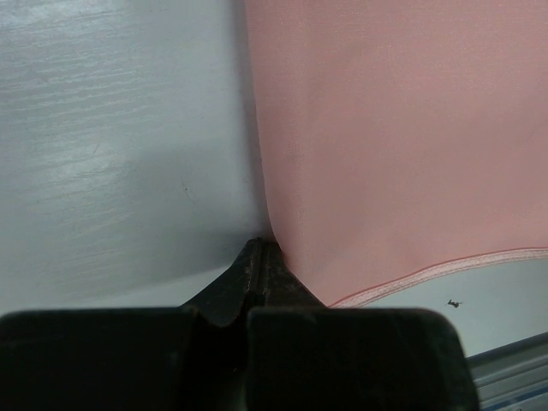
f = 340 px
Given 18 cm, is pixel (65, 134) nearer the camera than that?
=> Yep.
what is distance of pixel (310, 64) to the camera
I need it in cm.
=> 11.2 cm.
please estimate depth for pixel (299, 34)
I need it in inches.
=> 4.2 in.
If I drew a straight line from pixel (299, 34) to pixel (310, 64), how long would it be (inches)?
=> 0.4 in.
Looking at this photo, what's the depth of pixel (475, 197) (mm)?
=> 165 mm.
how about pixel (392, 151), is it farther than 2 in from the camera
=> Yep.
